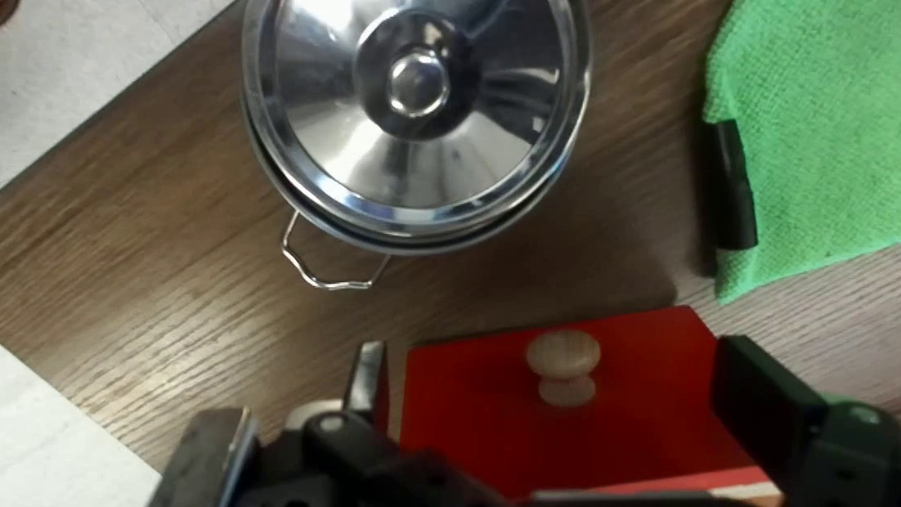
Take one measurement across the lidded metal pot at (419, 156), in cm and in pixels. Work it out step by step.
Physical size ~ 10.8 cm
Opposite edges: (253, 145), (574, 145)
Size in the image = 574 - 253 = 321 px
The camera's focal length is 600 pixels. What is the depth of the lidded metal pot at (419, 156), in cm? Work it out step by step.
Distance from the camera = focal length * physical size / size in the image = 600 * 10.8 / 321 = 20.2 cm
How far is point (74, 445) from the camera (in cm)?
129.3
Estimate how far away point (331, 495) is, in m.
0.113
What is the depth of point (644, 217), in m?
0.224
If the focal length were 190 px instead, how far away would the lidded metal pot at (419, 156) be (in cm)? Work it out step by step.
Distance from the camera = focal length * physical size / size in the image = 190 * 10.8 / 321 = 6.4 cm
